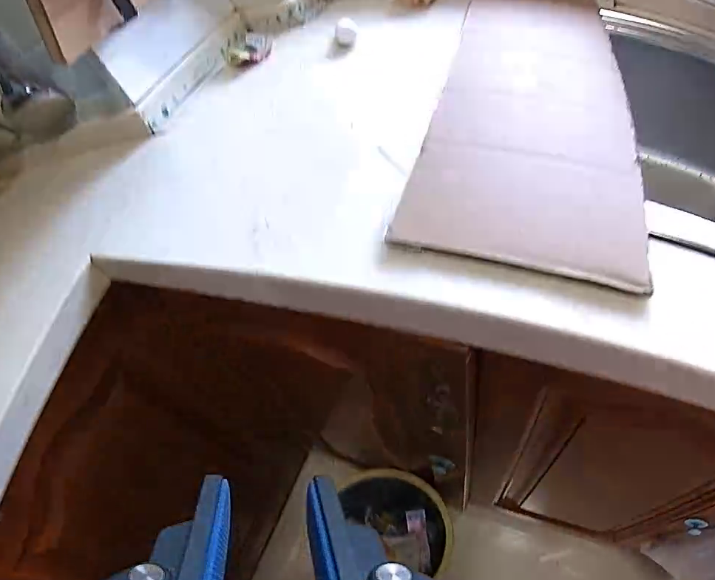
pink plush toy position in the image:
Not visible
